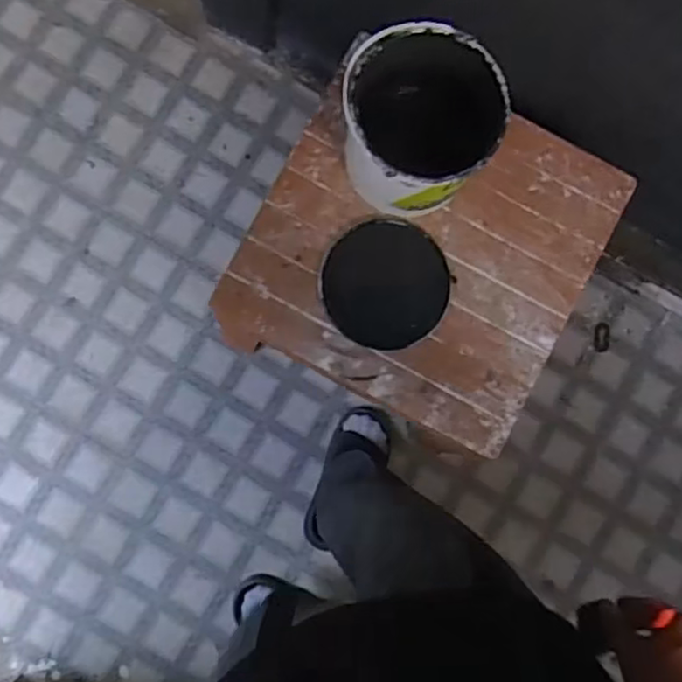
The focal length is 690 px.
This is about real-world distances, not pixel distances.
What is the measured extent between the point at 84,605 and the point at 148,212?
776 millimetres

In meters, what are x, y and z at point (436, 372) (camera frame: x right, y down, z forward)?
(0.133, 0.044, 0.964)

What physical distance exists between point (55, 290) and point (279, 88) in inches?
23.83

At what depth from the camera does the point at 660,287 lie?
1.406 m

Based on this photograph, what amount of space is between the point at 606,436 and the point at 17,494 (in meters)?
1.171

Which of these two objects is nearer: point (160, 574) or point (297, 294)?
point (297, 294)

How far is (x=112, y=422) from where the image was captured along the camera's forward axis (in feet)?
4.496

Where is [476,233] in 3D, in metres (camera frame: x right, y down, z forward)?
(0.192, -0.152, 0.979)

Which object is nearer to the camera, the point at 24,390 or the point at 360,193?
the point at 360,193

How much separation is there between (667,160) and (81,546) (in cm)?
122.5

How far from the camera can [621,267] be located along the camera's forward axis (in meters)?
1.402

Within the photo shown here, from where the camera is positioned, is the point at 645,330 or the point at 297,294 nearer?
the point at 297,294

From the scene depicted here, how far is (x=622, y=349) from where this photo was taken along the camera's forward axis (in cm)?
141.2

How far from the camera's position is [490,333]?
966mm

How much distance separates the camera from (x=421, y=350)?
965 mm

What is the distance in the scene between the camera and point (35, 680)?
1.303 meters

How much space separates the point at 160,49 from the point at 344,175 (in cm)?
70.0

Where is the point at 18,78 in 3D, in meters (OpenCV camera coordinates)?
(-0.660, -0.538, 1.420)

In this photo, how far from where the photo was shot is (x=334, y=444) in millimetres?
1370

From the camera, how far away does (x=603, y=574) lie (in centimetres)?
138.9

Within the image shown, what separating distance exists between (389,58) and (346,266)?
270 millimetres
